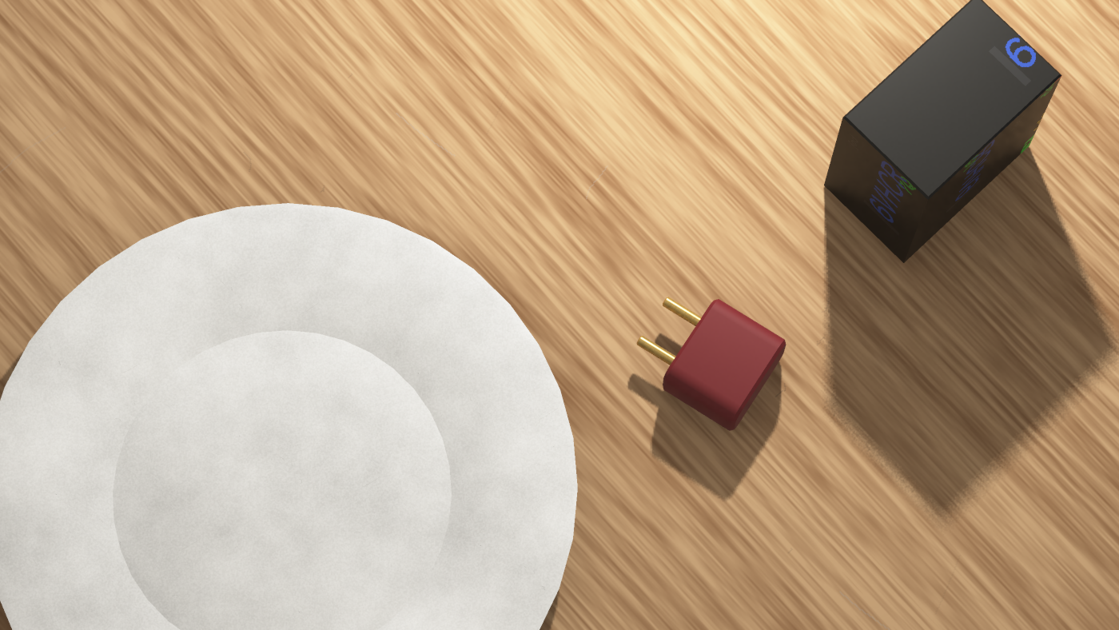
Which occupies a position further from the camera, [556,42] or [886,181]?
[556,42]

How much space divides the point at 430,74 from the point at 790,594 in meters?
0.258

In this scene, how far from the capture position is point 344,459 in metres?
1.207

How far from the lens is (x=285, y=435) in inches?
47.61

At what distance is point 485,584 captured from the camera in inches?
46.69

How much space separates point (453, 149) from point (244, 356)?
0.395ft

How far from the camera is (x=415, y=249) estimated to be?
1219 millimetres

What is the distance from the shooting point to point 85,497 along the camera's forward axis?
1.198 metres

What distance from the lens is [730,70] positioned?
1257 millimetres

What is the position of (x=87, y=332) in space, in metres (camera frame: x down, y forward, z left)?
(0.007, 1.211, 0.186)

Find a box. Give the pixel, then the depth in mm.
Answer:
(940, 128), 1163 mm

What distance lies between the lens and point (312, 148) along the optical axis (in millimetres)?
1247

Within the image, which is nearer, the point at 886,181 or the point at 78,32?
the point at 886,181

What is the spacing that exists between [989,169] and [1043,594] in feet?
0.552

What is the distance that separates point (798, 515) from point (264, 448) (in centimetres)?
21.1

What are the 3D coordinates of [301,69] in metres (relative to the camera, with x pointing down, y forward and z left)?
(-0.100, 1.256, 0.105)

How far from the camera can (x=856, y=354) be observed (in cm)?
122.4
